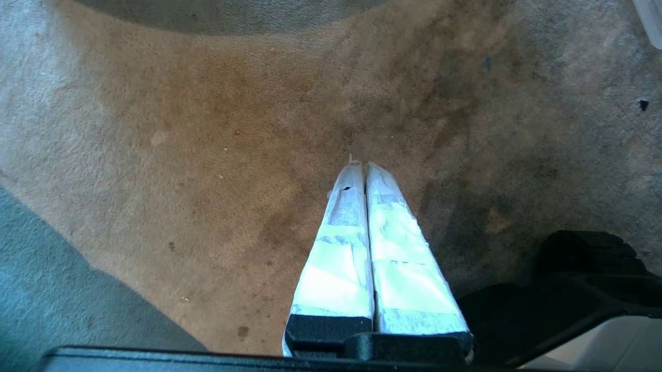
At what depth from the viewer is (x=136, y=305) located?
57.2 cm

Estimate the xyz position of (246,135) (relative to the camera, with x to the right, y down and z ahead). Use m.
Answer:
(-0.127, -0.089, 0.504)

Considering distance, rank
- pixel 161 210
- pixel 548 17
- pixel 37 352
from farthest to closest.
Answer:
pixel 37 352 > pixel 161 210 > pixel 548 17

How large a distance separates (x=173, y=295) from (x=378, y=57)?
1.654 ft

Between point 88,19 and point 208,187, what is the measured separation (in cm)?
29.2

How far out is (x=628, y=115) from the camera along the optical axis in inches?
18.82

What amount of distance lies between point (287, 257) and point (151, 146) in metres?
0.27

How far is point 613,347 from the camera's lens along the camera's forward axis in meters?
0.28

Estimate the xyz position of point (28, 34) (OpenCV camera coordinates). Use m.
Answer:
(-0.439, -0.233, 0.485)

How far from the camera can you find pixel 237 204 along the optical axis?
52.7 cm

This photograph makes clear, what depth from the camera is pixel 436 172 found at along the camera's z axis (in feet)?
1.66

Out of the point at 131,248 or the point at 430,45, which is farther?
the point at 131,248

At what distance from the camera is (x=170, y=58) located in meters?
0.48

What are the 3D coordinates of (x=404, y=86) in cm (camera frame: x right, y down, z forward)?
(10.6, -15.6, 48.1)

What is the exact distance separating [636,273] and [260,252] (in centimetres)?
49.8

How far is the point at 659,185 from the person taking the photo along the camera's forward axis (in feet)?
1.64

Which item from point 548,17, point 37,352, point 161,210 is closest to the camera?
point 548,17

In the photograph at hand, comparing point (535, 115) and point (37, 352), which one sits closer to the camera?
point (535, 115)

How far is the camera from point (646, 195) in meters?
0.50

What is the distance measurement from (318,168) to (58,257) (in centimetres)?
46.3

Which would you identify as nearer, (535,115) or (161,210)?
(535,115)

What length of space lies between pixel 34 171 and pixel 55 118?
3.77 inches

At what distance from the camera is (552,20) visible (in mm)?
455
